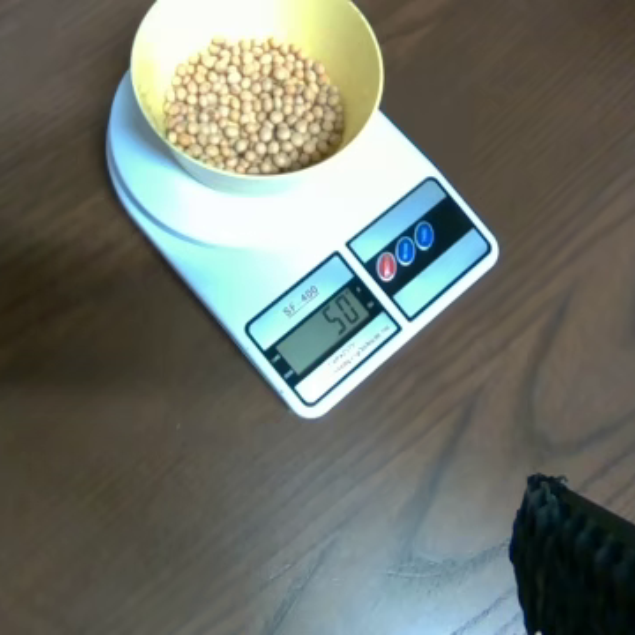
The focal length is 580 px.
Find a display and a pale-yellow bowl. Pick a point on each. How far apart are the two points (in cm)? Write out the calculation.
Display: at (334, 323), depth ~ 30.5 cm
Pale-yellow bowl: at (184, 37), depth ~ 29.7 cm
Difference in the image plane ~ 16.9 cm
Depth difference = 30.5 - 29.7 = 0.8 cm
Straight-line distance = sqrt(difference in the image plane**2 + depth difference**2) = sqrt(16.9**2 + 0.8**2) = 16.9 cm
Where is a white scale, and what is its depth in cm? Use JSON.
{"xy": [325, 265], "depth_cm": 31.0}
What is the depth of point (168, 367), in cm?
31.4
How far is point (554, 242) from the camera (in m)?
0.342
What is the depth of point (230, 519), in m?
0.295
